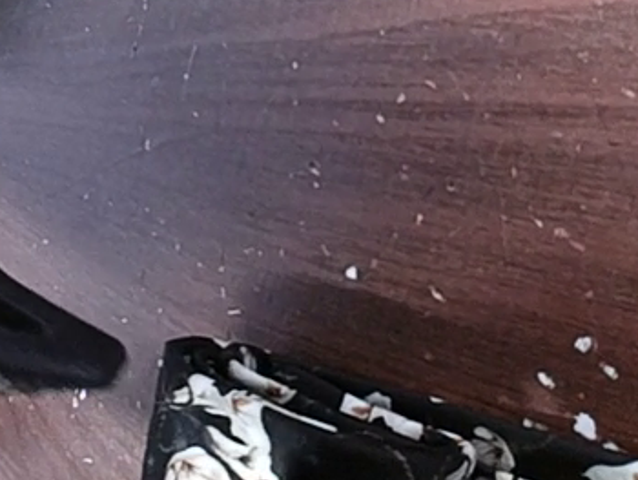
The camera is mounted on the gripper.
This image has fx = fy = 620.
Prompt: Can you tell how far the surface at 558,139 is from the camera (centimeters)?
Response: The surface at 558,139 sits about 11.3 cm away.

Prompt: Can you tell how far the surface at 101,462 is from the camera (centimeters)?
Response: The surface at 101,462 sits about 19.7 cm away.

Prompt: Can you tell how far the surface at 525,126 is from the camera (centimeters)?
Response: The surface at 525,126 sits about 11.7 cm away.

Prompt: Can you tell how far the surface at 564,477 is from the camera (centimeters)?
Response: The surface at 564,477 sits about 9.9 cm away.

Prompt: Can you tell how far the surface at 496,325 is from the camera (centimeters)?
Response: The surface at 496,325 sits about 11.7 cm away.

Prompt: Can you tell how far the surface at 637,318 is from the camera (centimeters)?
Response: The surface at 637,318 sits about 10.0 cm away.

